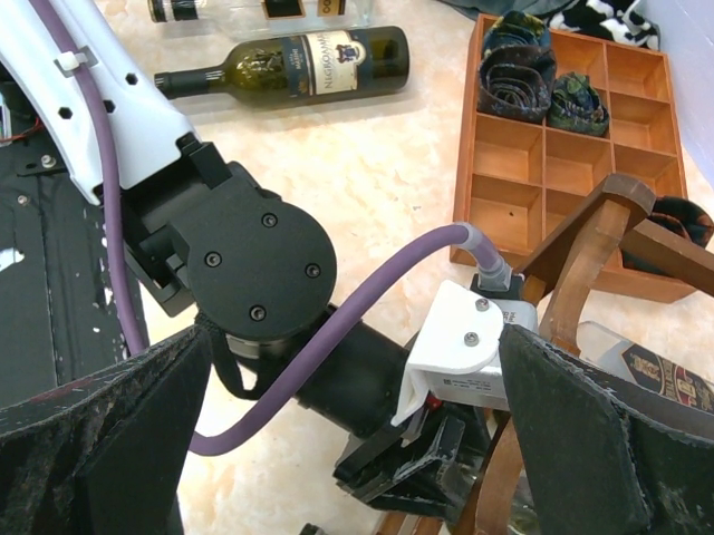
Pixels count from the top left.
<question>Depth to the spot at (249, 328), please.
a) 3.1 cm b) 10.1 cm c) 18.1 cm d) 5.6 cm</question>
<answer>c</answer>
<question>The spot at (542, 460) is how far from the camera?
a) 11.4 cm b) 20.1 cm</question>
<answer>a</answer>
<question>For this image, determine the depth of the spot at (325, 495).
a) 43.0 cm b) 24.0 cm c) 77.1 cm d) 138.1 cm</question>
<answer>a</answer>
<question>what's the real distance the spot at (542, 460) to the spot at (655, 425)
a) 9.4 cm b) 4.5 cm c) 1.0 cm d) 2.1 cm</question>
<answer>b</answer>
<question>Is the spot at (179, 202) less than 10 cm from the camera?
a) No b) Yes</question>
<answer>a</answer>
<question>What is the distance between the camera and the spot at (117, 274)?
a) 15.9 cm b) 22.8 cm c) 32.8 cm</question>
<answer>b</answer>
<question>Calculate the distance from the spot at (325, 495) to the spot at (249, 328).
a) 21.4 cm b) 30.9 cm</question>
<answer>b</answer>
